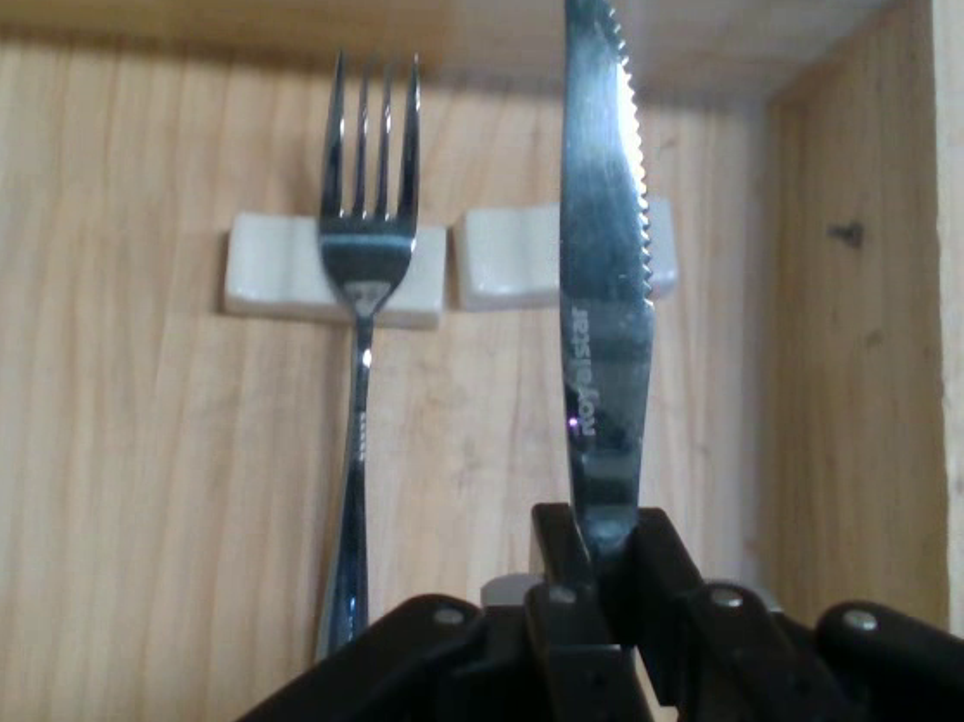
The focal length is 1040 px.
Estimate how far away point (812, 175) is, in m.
0.37
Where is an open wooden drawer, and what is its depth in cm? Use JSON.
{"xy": [64, 429], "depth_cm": 35.0}
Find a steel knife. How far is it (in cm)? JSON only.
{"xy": [602, 275], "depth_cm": 17.3}
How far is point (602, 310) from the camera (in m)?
0.17
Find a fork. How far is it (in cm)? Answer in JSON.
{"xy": [360, 310], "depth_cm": 34.6}
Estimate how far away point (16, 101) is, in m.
0.37
